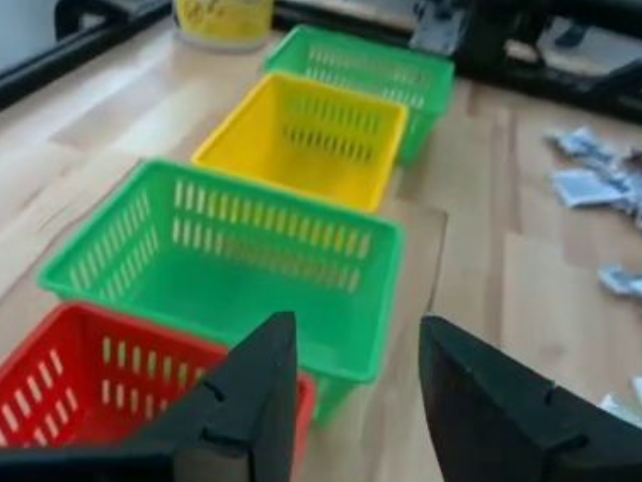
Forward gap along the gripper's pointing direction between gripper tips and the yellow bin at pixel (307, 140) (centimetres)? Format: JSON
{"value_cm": 35.4}

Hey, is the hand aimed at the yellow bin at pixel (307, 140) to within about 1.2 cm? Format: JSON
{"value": false}

